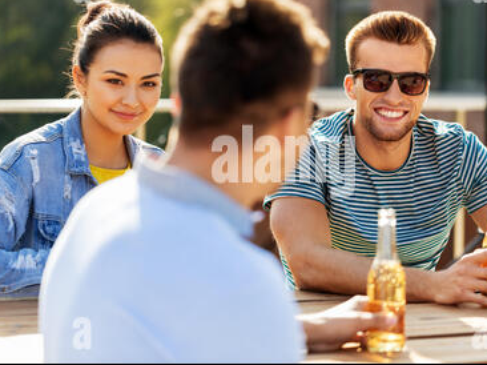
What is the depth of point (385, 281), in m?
3.301
